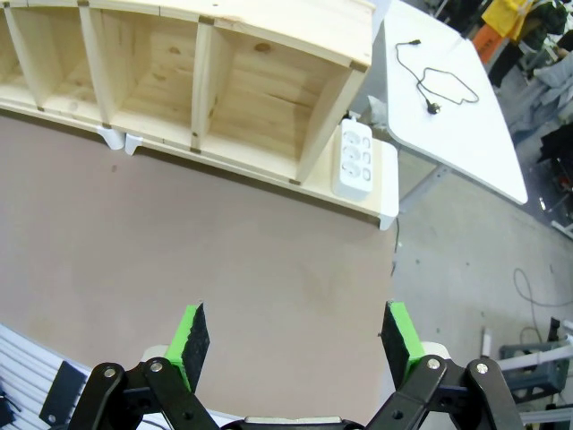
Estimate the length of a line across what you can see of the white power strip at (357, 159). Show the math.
True size ~ 7.9 cm
Endpoints: (334, 158), (373, 161)
Size in pixels = sqrt((373 - 334)**2 + (161 - 158)**2) = 39 px
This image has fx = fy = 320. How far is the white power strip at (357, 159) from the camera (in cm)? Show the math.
Depth = focal length * true size / size in pixels = 320 * 7.9 / 39 = 64.8 cm
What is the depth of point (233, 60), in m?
0.561
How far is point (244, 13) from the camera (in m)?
0.333
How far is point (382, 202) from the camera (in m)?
0.634
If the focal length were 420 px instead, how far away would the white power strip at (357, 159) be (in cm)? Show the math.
Depth = focal length * true size / size in pixels = 420 * 7.9 / 39 = 85.1 cm
